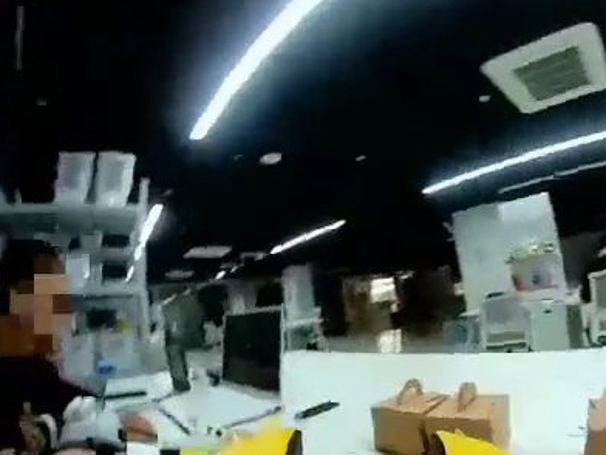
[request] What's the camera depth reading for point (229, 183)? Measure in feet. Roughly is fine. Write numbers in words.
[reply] Twelve feet.
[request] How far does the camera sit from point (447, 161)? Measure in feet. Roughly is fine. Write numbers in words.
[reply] Eleven feet.
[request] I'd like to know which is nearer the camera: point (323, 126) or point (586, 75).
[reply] Point (586, 75).
